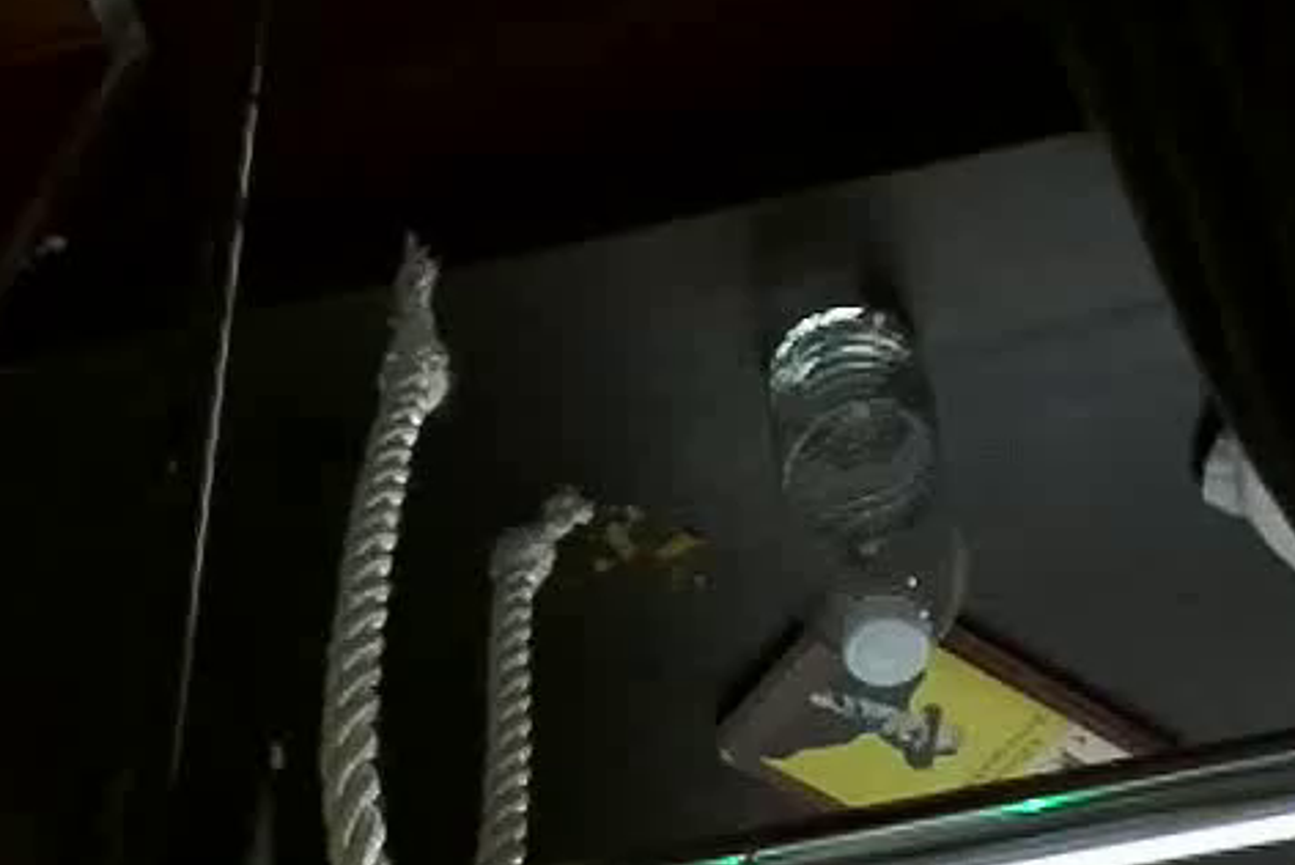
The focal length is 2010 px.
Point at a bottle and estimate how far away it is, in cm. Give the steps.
Position in the image: (854, 391)
Opposite edges: (796, 508), (936, 478)
Apparent size = √((936 − 796)² + (508 − 478)²) = 143 px
True size ≈ 5.0 cm
Depth = focal length × true size / apparent size = 2010 × 5.0 / 143 = 70.3 cm
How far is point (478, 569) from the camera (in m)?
0.877
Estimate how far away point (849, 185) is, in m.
0.763
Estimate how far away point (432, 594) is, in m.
0.886
